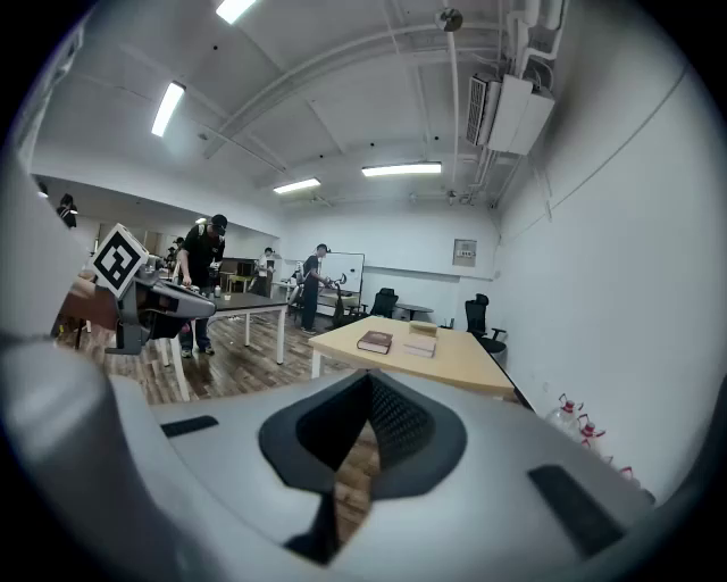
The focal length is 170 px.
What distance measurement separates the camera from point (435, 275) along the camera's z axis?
3.46 meters

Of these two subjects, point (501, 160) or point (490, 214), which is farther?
point (490, 214)

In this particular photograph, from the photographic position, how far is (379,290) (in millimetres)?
3911

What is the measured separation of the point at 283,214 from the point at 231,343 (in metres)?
4.19

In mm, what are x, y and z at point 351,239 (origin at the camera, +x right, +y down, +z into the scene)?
(-474, -1159, 4116)

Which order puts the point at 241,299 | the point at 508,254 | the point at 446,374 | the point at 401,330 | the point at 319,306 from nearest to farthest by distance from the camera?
the point at 446,374, the point at 401,330, the point at 241,299, the point at 508,254, the point at 319,306

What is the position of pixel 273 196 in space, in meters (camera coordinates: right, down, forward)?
(-2.820, -2.606, 4.213)

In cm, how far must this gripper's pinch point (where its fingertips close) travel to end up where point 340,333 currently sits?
99.1

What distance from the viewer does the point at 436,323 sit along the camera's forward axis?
340.5cm

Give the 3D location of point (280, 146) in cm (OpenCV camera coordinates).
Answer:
(-171.6, -264.9, 246.4)

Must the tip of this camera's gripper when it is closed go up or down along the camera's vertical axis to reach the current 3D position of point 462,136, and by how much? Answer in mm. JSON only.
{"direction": "up", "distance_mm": 2165}

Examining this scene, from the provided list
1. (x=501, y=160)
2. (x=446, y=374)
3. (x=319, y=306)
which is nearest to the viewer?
(x=446, y=374)

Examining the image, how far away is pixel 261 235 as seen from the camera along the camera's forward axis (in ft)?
17.48

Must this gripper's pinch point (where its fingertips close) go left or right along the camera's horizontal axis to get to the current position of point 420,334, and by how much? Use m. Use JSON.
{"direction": "right", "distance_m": 0.370}

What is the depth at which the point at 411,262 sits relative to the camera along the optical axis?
3.58 metres

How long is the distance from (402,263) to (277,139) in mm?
3478

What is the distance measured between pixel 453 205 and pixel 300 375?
4030mm

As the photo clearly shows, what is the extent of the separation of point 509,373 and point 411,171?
3160mm

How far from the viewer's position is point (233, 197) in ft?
10.42

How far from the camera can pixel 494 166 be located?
1.95 meters

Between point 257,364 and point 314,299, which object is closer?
point 257,364

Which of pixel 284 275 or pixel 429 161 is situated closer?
pixel 429 161

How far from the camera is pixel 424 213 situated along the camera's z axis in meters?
3.48

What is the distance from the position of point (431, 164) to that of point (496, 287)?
96.44 inches

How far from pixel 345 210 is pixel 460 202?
2.75 metres

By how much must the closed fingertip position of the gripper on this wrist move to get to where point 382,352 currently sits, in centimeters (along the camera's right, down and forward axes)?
(6.4, 28.1, 71.4)

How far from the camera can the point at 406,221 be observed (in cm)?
363.1
